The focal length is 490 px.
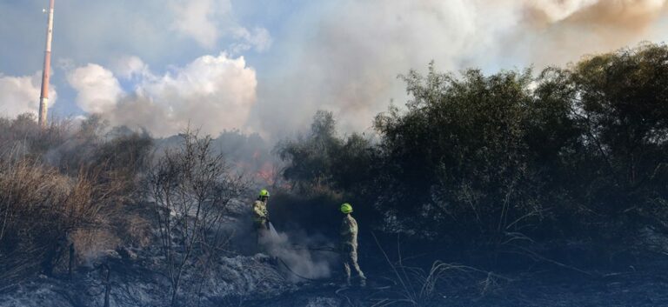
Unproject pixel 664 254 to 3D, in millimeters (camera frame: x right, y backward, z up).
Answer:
(7487, -11070, -2283)

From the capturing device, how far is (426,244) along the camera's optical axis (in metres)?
13.3

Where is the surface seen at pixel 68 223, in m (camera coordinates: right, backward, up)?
(-5.67, -10.45, -1.49)

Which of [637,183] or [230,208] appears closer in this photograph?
[637,183]

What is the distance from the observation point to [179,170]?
9.80 meters

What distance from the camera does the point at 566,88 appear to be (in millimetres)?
11688

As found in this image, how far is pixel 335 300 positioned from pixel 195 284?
3.18m

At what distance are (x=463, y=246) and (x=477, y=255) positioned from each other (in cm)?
48

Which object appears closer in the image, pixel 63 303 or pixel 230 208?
pixel 63 303

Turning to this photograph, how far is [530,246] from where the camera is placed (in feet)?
38.9

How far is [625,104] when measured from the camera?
10820 mm

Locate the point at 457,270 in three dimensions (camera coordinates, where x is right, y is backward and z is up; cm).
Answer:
(289, -1151, -276)

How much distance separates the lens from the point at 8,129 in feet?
76.3

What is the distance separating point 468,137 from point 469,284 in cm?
336

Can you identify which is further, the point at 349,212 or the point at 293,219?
the point at 293,219

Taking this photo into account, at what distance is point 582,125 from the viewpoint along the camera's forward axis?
11594 millimetres

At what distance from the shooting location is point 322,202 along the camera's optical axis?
16594 millimetres

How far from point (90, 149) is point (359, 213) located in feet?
34.3

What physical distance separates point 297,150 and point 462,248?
10.9 metres

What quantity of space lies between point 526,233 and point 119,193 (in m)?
10.6

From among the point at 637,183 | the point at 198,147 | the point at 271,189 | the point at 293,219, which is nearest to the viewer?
the point at 198,147

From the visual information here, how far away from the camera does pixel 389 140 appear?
13.4 meters

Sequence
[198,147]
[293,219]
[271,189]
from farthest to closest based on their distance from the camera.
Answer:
[271,189], [293,219], [198,147]
